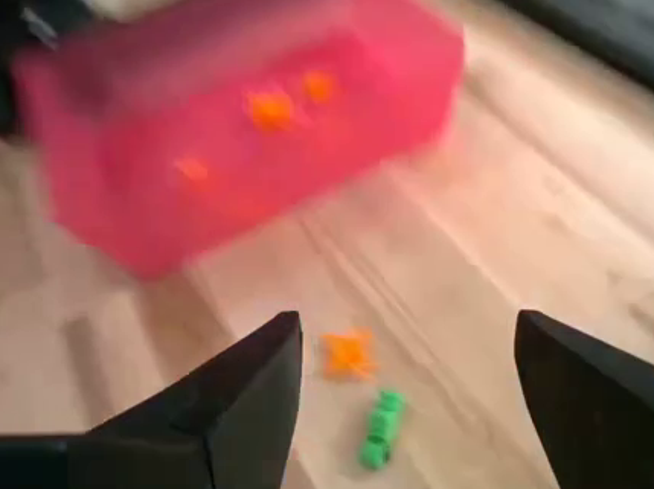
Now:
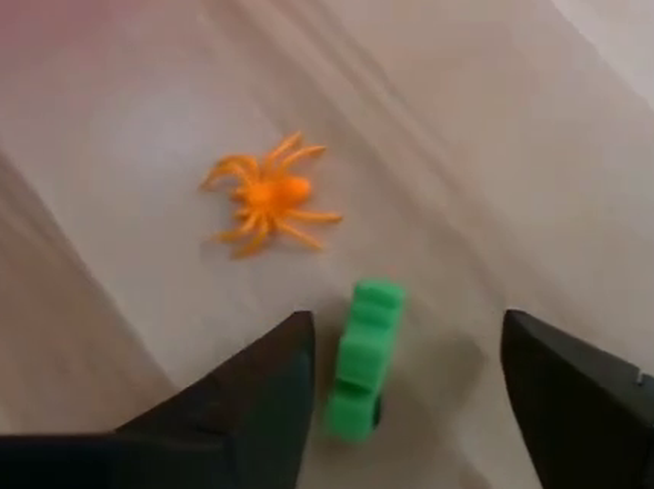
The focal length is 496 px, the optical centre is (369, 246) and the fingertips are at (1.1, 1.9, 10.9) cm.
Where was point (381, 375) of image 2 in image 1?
[389, 434]
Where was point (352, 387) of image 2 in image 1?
[375, 437]
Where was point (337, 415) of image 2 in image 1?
[367, 451]
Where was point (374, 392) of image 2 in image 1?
[385, 441]
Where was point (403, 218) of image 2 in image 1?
[408, 368]
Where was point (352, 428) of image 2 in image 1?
[374, 459]
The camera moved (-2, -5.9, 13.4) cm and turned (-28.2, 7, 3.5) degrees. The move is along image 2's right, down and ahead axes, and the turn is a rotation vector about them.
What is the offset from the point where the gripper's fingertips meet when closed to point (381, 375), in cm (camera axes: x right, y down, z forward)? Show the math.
In image 1: (389, 434)
Lens distortion: small
Without the rotation = (389, 434) rotated by (28.2, -7, -3.5) degrees = (331, 182)
Disparity in y = 182 − 375 = -193 px
Pixels from centre = 182 − 246 = -64 px
Depth = (focal length × move down − pixels from centre × move ahead) / disparity = (496 × (-5.9) − (-64) × 13.4) / (-193) = (-2926.4 − (-857.6)) / (-193) = -2068.8 / (-193) = 10.7 cm
Right of the camera = (x − centre x) × depth / focal length = (381 − 369) × 10.7 / 496 = 0.3 cm
Down from the camera = (y − centre y) × depth / focal length = (375 − 246) × 10.7 / 496 = 2.8 cm
Offset = (right, down, depth) − fingertips = (0.3, 2.8, 10.7) − (1.1, 1.9, 10.9) = (-0.8, 0.9, -0.2) cm
Between the fingers? yes
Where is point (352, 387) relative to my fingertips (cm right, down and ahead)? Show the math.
In image 1: (375, 437)
Lens distortion: small
Without the rotation = (375, 437) rotated by (28.2, -7, -3.5) degrees = (318, 185)
Disparity in y = 185 − 387 = -202 px
Pixels from centre = 185 − 246 = -61 px
Depth = (focal length × move down − pixels from centre × move ahead) / disparity = (496 × (-5.9) − (-61) × 13.4) / (-202) = (-2926.4 − (-817.4)) / (-202) = -2109 / (-202) = 10.4 cm
Right of the camera = (x − centre x) × depth / focal length = (352 − 369) × 10.4 / 496 = -0.4 cm
Down from the camera = (y − centre y) × depth / focal length = (387 − 246) × 10.4 / 496 = 3.0 cm
Offset = (right, down, depth) − fingertips = (-0.4, 3.0, 10.4) − (1.1, 1.9, 10.9) = (-1.5, 1.1, -0.5) cm
Between the fingers? yes
